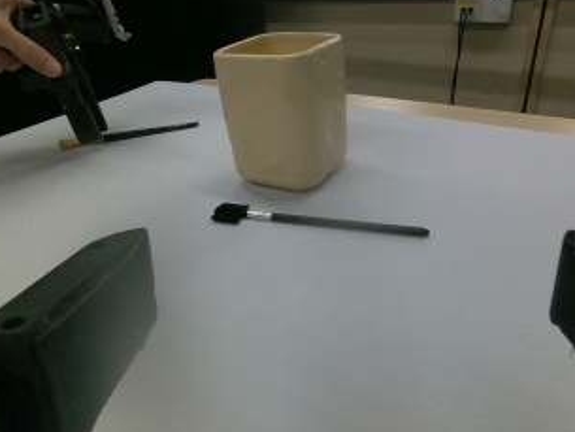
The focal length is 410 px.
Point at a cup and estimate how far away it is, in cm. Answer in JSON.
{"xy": [279, 68], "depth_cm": 27.9}
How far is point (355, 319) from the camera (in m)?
0.222
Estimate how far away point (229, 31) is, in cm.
129.6
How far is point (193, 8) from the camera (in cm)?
115.2
